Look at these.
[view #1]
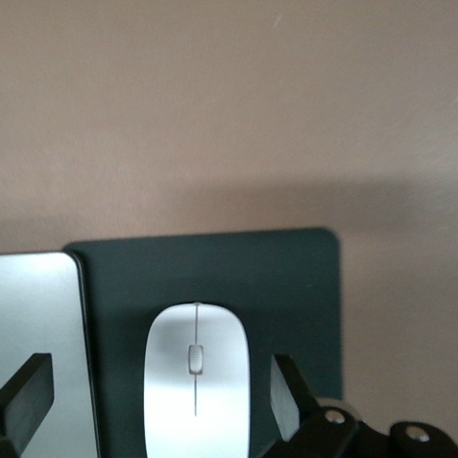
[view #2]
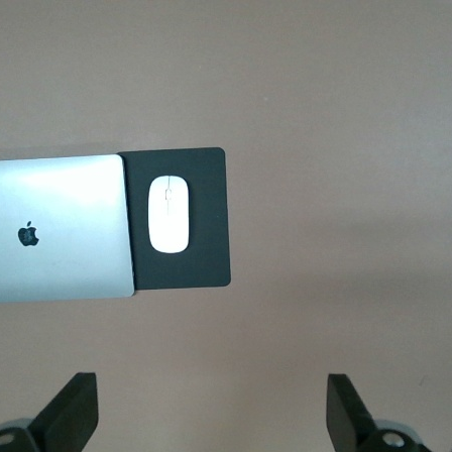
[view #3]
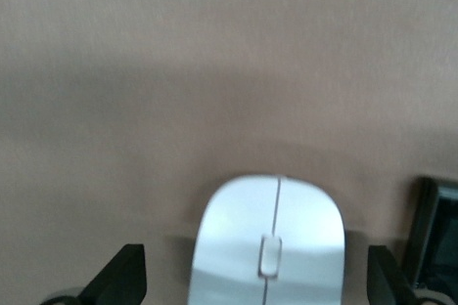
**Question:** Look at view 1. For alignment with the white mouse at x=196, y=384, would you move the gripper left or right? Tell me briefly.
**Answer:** I'm going with right.

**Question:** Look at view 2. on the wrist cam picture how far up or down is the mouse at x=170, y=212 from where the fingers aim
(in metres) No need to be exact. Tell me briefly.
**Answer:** Target offset 0.08 m up.

